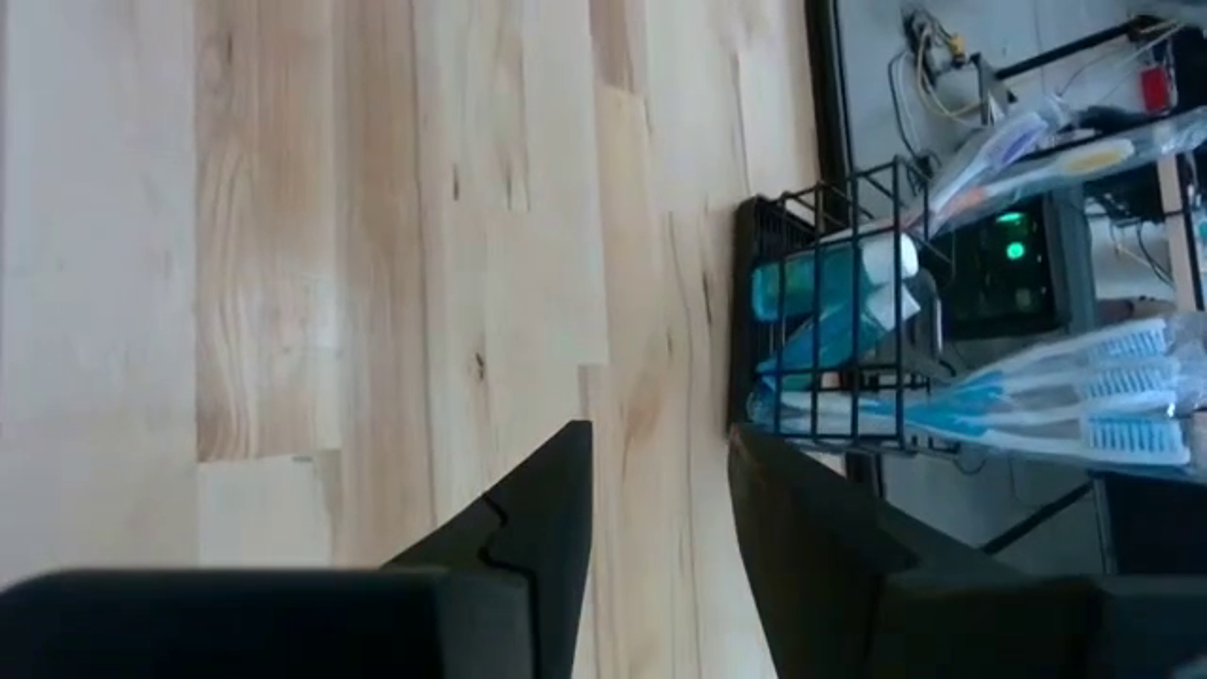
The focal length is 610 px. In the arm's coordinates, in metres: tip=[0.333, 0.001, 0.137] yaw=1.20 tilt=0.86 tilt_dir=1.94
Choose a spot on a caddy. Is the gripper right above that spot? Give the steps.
Caddy: at (828, 340)
Where the gripper would land: (360, 447)
Gap right in the picture ~ 0.227 m
Gap up in the picture ~ 0.058 m
Picture right, in the arm's axes = (cos(yaw), sin(yaw)) = (cos(1.20), sin(1.20)) = (0.362, 0.932)
Picture up, in the arm's axes = (-sin(yaw), cos(yaw)) = (-0.932, 0.362)
Move = gap right * picture right + gap up * picture up = 0.227 * (0.362, 0.932) + 0.058 * (-0.932, 0.362) = (0.028, 0.233) m
Target = tip + move = (0.333, 0.001) + (0.028, 0.233) = (0.361, 0.234) m
Length of the move = sqrt(0.028**2 + 0.233**2) = 0.235 m
Lined up (within 0.02 m)? 0.235 >= 0.02, so no
